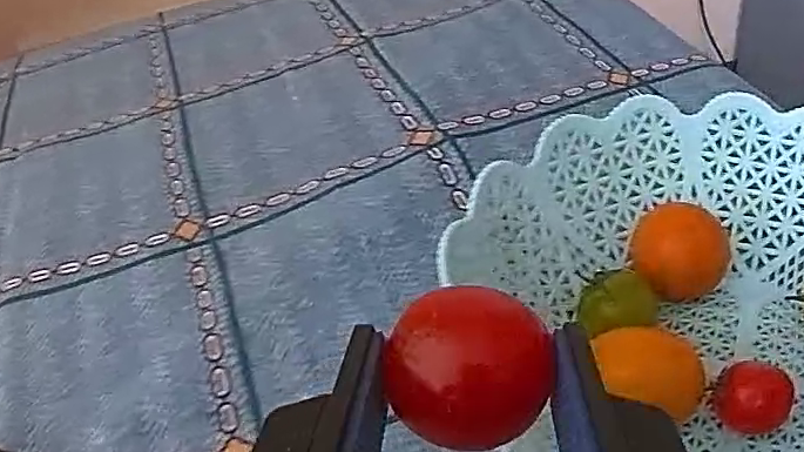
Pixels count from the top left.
Cutting a strip off one side of this photo to lose the orange at (681, 247) but keep the small red tomato at (465, 358), which side should I cut, left or right?
right
Suppose a sheet of paper hides the photo's left half. Would most of the pale blue lacy basket at (798, 194) be hidden?
no
Suppose a detector swapped the horizontal pixel positions of the orange at (681, 247) and the small red tomato at (465, 358), with x growing rightward. Would the x-value it gives the orange at (681, 247) be too small or too large?
too small
Which side of the frame should the arm head for if it wants to avoid the pale blue lacy basket at (798, 194): right or left?
left
In a depth map from this camera where larger values mean farther, would the small red tomato at (465, 358) have a larger value than the orange at (681, 247)?
no
